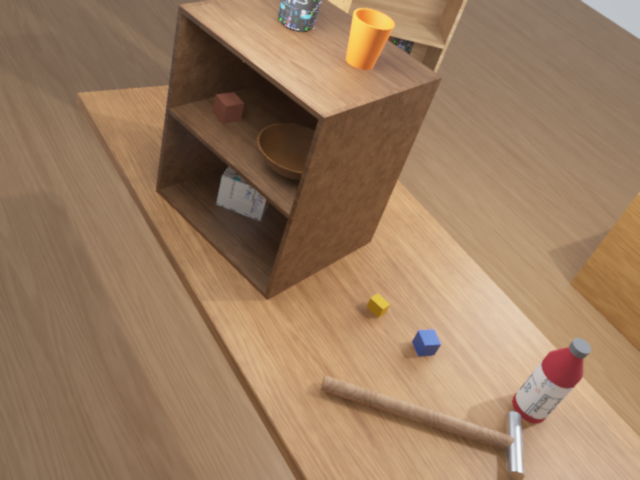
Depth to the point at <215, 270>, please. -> approx. 117.3 cm
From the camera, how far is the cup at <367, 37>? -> approx. 99.4 cm
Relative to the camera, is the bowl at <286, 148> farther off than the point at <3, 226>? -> nope
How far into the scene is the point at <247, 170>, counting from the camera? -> approx. 108.3 cm
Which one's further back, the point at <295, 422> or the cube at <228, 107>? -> the cube at <228, 107>
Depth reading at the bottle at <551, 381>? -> approx. 104.4 cm
